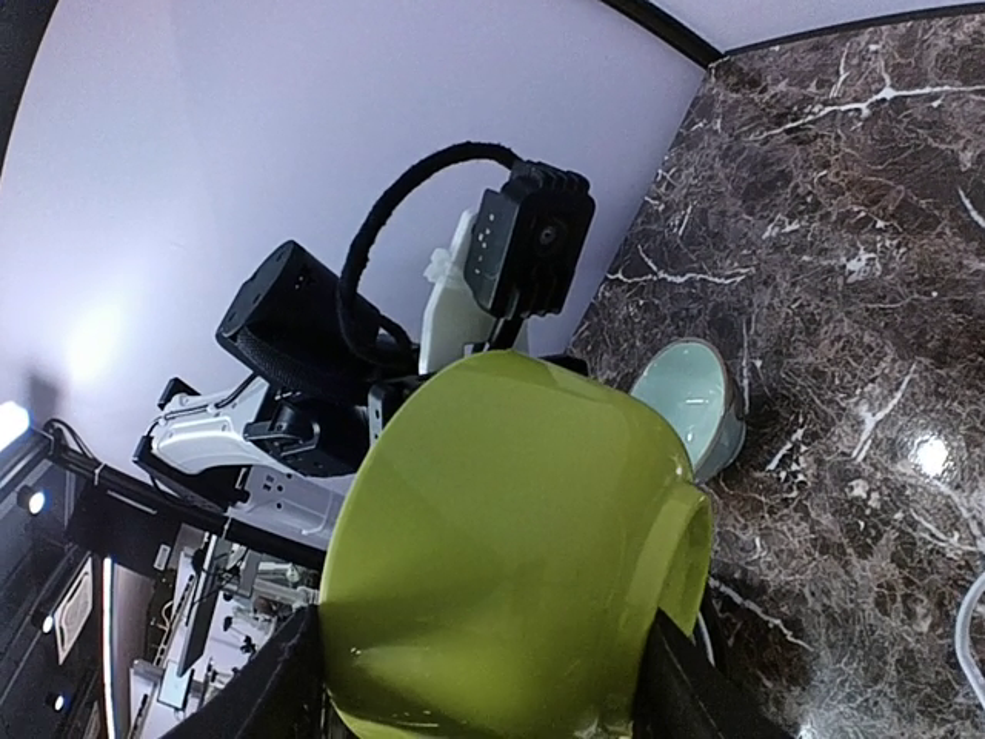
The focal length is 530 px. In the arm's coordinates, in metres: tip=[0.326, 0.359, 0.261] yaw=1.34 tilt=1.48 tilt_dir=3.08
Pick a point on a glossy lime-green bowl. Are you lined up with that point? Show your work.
Glossy lime-green bowl: pixel (525, 519)
Spot straight below the gripper: (480, 638)
Error right in the image ≈ 0.023 m
Error up in the image ≈ 0.014 m
Image right, in the arm's axes = (cos(yaw), sin(yaw)) = (cos(1.34), sin(1.34)) = (0.229, 0.973)
Image up, in the arm's axes = (-sin(yaw), cos(yaw)) = (-0.973, 0.229)
Move = error right · image right + error up · image up = 0.023 · (0.229, 0.973) + 0.014 · (-0.973, 0.229) = (-0.008, 0.026) m
Goal = tip + move = (0.326, 0.359) + (-0.008, 0.026) = (0.318, 0.385) m
Length of the move = √((-0.008)² + 0.026²) = 0.027 m
Lined up (within 0.02 m)? 0.027 ≥ 0.02, so no
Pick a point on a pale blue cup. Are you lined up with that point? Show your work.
Pale blue cup: pixel (685, 384)
Spot straight below the gripper: (480, 638)
Error right in the image ≈ -0.052 m (as if seen from straight overhead; perspective puts the point's pixel right of the landing spot)
Error up in the image ≈ 0.265 m
Image right, in the arm's axes = (cos(yaw), sin(yaw)) = (cos(1.34), sin(1.34)) = (0.229, 0.973)
Image up, in the arm's axes = (-sin(yaw), cos(yaw)) = (-0.973, 0.229)
Move = error right · image right + error up · image up = -0.052 · (0.229, 0.973) + 0.265 · (-0.973, 0.229) = (-0.270, 0.010) m
Goal = tip + move = (0.326, 0.359) + (-0.270, 0.010) = (0.056, 0.369) m
Length of the move = √((-0.270)² + 0.010²) = 0.270 m
Lined up (within 0.02 m)? 0.270 ≥ 0.02, so no
